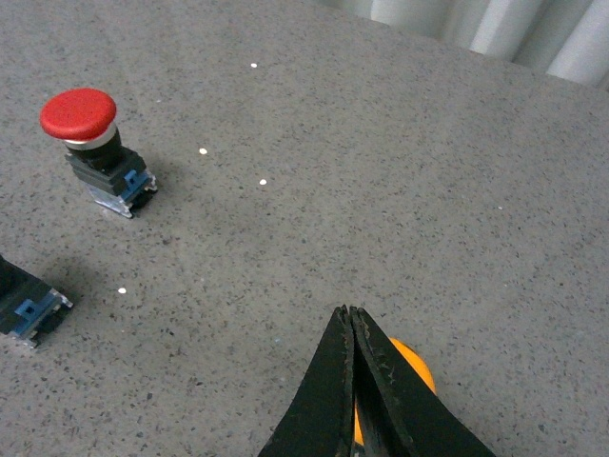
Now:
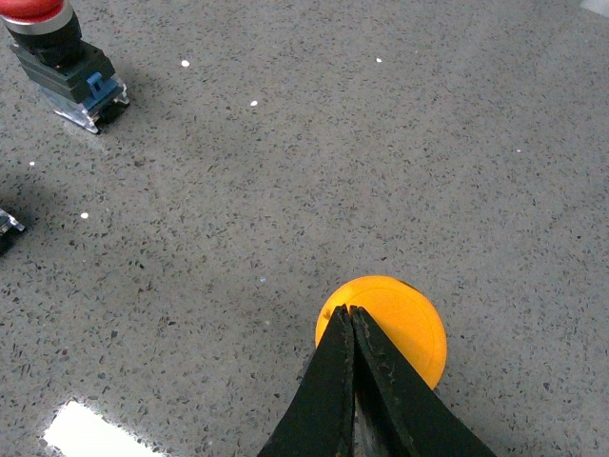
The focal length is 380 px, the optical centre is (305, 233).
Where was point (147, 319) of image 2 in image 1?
[178, 381]
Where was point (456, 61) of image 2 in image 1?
[438, 131]
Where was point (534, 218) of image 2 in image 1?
[518, 269]
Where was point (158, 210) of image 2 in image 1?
[184, 283]
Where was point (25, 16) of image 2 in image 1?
[82, 138]
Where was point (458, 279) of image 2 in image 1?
[452, 330]
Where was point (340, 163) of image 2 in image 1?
[340, 230]
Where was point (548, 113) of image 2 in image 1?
[525, 172]
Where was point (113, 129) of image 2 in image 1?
[144, 213]
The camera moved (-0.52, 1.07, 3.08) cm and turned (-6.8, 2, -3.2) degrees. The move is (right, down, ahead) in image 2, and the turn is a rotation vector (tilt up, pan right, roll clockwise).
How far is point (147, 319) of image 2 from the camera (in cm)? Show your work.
In image 1: (178, 381)
Lens distortion: small
Corrected for the turn = (178, 381) rotated by (6.8, -2, 3.2) degrees = (161, 325)
Disparity in x = 161 − 147 = 14 px
Pixels from centre = 161 − 305 = -144 px
Depth = (focal length × move right − pixels from centre × move ahead) ÷ disparity = (380 × (-0.52) − (-144) × 3.08) ÷ 14 = (-197.6 − (-443.52)) ÷ 14 = 245.92 ÷ 14 = 17.6 cm
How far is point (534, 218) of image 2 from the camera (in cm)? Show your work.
In image 1: (518, 269)
Lens distortion: small
Corrected for the turn = (518, 269) rotated by (6.8, -2, 3.2) degrees = (499, 235)
Disparity in x = 499 − 534 = -35 px
Pixels from centre = 499 − 305 = 194 px
Depth = (focal length × move right − pixels from centre × move ahead) ÷ disparity = (380 × (-0.52) − 194 × 3.08) ÷ (-35) = (-197.6 − 597.52) ÷ (-35) = -795.12 ÷ (-35) = 22.7 cm
